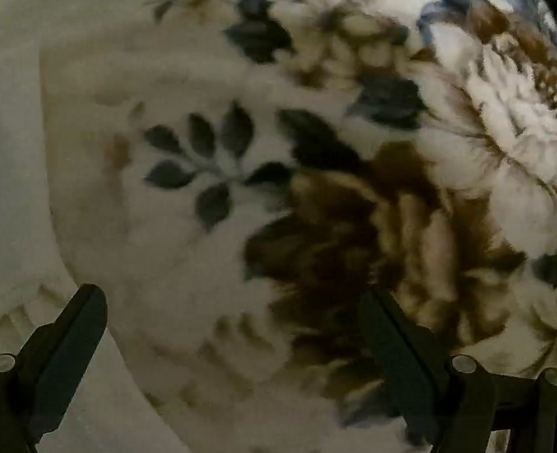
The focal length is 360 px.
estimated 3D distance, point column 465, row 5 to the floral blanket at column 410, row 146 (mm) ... 132
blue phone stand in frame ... No.
